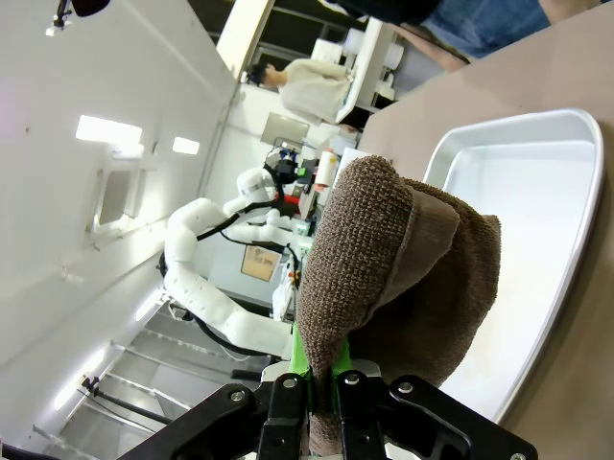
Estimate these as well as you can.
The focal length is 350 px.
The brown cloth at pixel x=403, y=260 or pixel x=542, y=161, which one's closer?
brown cloth at pixel x=403, y=260
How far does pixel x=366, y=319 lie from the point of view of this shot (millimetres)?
111
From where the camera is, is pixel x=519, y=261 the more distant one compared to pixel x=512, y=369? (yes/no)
Yes
